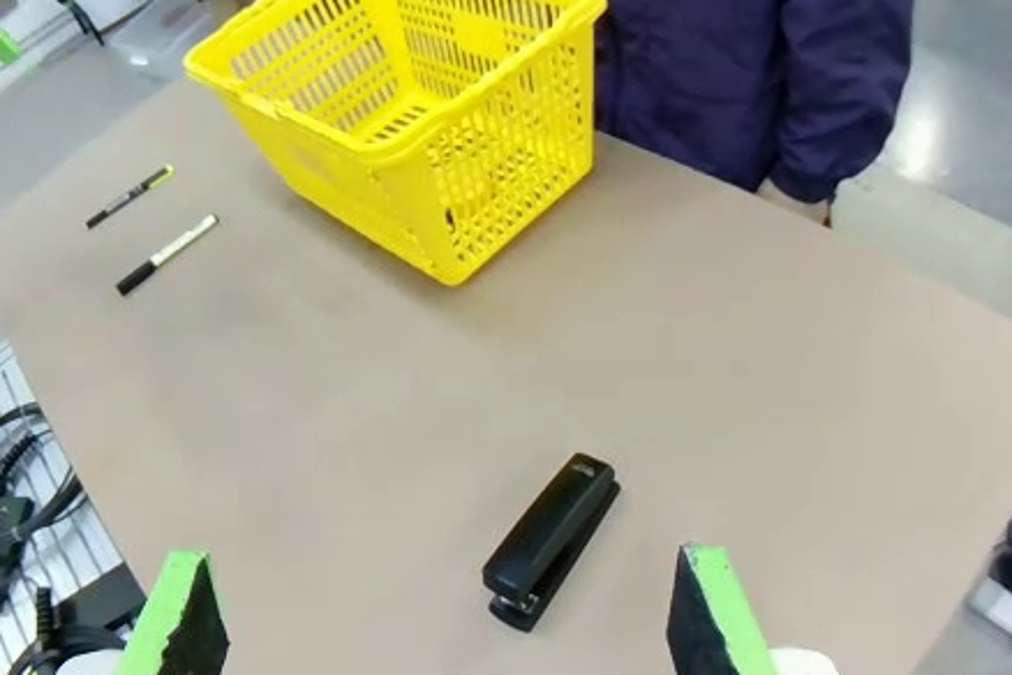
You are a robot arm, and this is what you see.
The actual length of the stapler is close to 122 millimeters.
